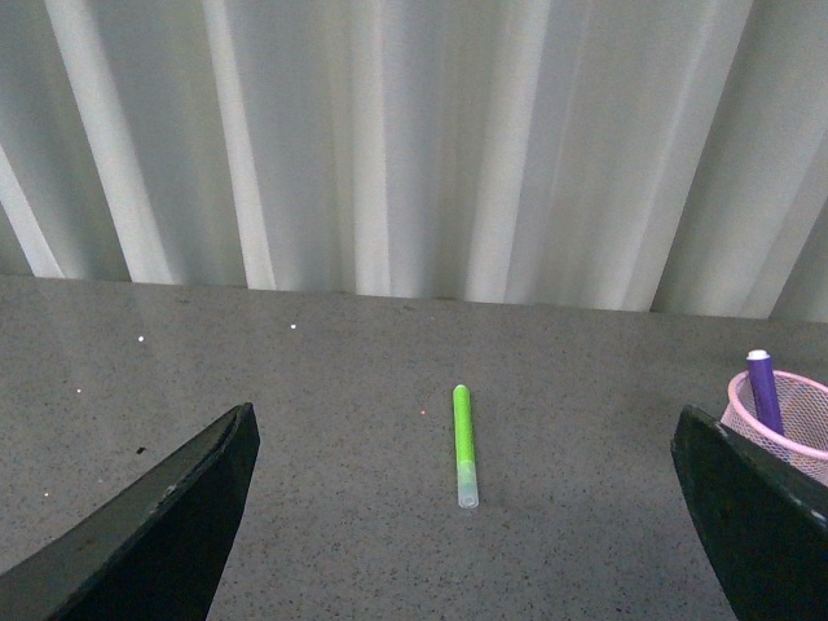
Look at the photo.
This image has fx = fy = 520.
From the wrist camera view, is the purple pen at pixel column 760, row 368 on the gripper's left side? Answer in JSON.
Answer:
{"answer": false}
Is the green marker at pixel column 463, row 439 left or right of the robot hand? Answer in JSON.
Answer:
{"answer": "right"}
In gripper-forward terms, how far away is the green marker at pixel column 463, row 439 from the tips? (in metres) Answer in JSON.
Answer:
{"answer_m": 0.260}
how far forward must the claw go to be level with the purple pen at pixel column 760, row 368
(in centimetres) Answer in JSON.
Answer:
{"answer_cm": 24.1}
